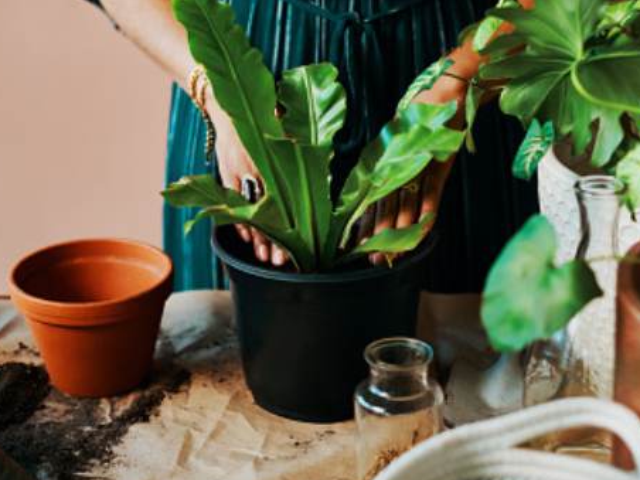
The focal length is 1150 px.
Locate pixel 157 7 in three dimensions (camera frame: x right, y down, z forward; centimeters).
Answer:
(-22, -32, 156)

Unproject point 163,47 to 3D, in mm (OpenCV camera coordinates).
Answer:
(-208, -257, 1534)

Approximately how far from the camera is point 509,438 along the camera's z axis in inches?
29.3

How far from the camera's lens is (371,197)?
3.64 feet

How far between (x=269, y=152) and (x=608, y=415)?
48 centimetres

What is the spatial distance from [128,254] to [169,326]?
0.11 metres

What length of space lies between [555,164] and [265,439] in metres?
0.39

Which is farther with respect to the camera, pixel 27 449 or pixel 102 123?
pixel 102 123

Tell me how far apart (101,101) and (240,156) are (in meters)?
1.32

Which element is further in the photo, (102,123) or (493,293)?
(102,123)

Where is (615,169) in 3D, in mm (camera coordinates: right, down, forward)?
(253, -61, 976)

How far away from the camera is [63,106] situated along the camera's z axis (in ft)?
8.61

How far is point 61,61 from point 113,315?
5.00ft

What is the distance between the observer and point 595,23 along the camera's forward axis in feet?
2.72

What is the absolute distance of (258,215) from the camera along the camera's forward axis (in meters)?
1.09

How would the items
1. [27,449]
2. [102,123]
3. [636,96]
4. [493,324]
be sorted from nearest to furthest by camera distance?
[493,324] < [636,96] < [27,449] < [102,123]

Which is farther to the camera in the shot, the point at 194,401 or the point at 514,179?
the point at 514,179

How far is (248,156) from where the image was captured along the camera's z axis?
1.24 metres

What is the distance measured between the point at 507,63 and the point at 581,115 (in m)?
0.07

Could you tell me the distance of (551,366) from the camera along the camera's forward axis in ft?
3.48

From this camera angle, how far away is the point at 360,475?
106 cm

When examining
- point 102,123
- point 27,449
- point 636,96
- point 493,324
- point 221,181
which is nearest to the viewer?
point 493,324

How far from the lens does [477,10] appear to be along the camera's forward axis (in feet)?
5.18
